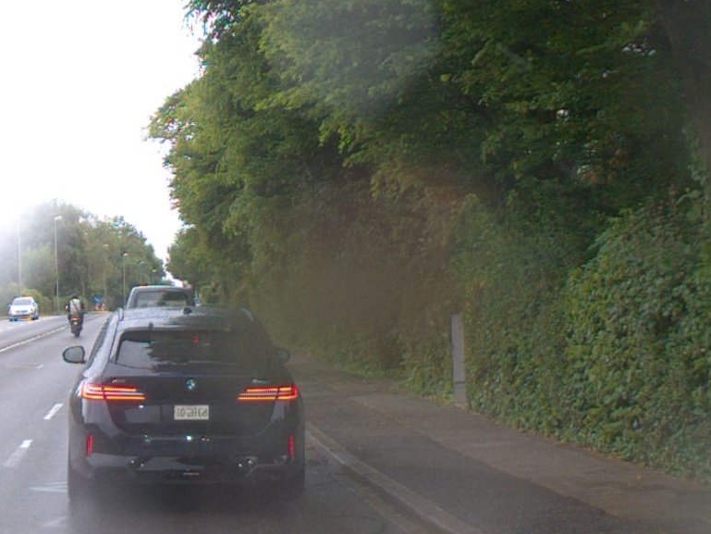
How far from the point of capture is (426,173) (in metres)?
20.5

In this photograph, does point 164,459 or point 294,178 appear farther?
point 294,178

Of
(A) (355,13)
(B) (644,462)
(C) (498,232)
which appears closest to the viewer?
(B) (644,462)

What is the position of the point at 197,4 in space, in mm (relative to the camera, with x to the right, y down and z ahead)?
(-3410, -5400, 32162)

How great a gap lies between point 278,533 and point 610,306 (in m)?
4.07

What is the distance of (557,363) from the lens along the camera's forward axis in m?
15.3

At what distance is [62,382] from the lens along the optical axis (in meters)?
10.5

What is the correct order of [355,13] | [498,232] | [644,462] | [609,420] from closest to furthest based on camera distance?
[644,462], [609,420], [498,232], [355,13]

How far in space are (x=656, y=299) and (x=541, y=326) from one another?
340 cm

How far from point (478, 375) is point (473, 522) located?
8491 millimetres

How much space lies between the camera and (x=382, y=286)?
88.7 ft

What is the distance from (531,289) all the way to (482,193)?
15.6ft

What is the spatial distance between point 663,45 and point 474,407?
226 inches

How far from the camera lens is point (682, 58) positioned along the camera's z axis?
43.1 ft

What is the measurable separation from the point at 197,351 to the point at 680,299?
3.91 metres

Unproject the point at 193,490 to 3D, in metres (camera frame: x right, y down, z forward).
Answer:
(-1.16, 1.52, 10.65)

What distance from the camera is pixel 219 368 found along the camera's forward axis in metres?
10.8

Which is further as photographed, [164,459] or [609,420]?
[609,420]

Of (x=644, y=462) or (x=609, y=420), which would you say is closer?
(x=644, y=462)

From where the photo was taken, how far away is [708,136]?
1380 centimetres

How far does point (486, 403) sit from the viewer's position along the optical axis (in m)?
18.3

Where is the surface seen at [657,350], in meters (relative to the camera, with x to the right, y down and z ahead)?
(2.38, 0.63, 12.28)

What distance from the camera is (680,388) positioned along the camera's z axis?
39.0 ft
